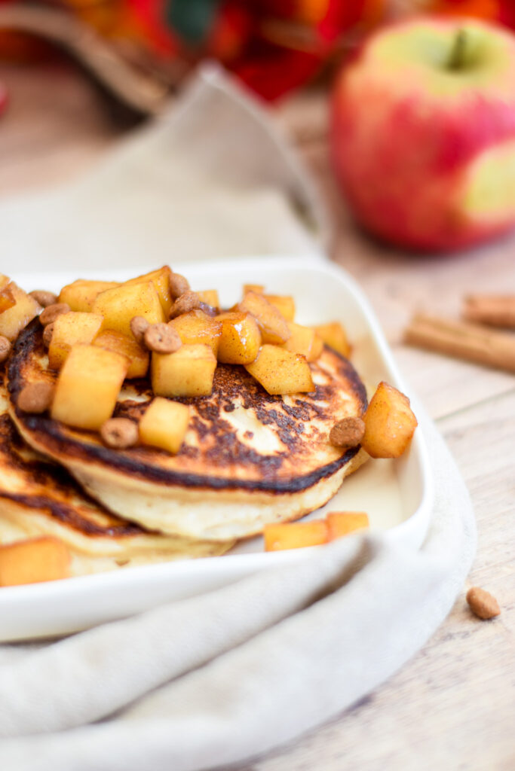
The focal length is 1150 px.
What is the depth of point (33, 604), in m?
0.292
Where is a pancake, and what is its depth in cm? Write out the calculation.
Position in the image: (215, 454)
Edges: (20, 432), (363, 457)
Size in the image = √((363 − 20)² + (457 − 432)²) = 344 px
True size ≈ 9.4 cm
Depth = focal length × true size / size in the image = 1150 × 9.4 / 344 = 31.4 cm
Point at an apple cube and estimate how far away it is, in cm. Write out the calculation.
Position in the image: (89, 386)
Edges: (69, 425), (105, 351)
Size in the image = √((105 − 69)² + (425 − 351)²) = 82 px
True size ≈ 2.2 cm
Depth = focal length × true size / size in the image = 1150 × 2.2 / 82 = 30.9 cm
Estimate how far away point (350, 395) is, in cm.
35.7
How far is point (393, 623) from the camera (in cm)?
30.7
